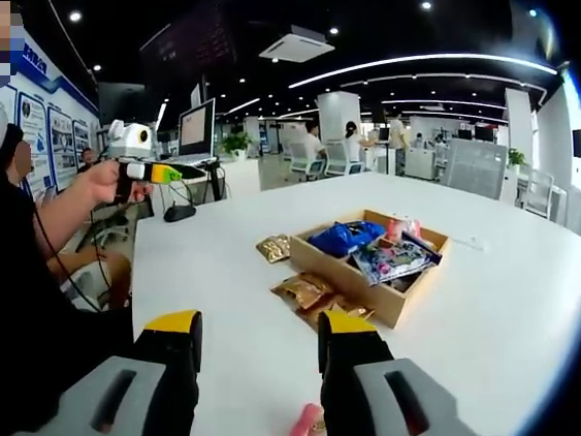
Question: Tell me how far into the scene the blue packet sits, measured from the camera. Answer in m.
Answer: about 0.249 m

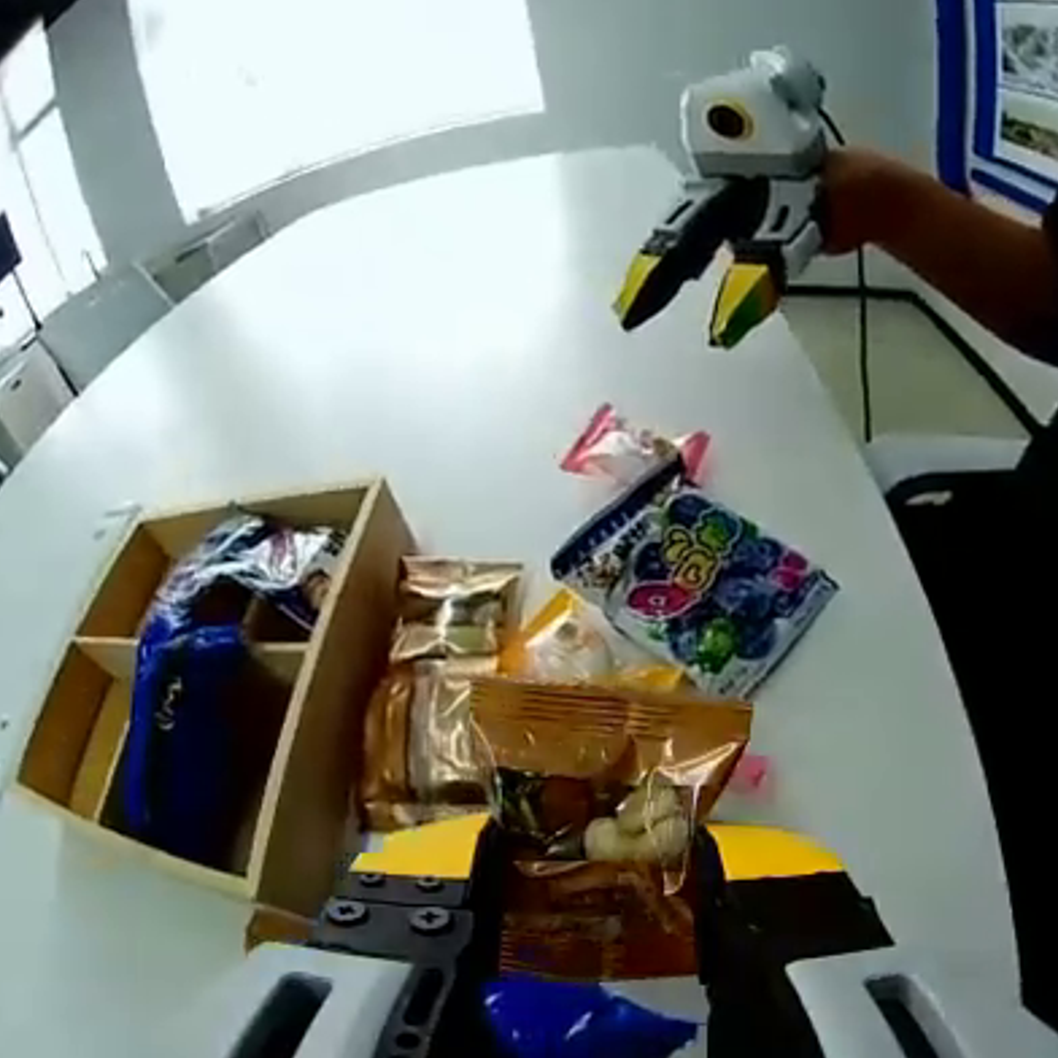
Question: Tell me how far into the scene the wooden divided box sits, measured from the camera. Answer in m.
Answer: about 0.193 m

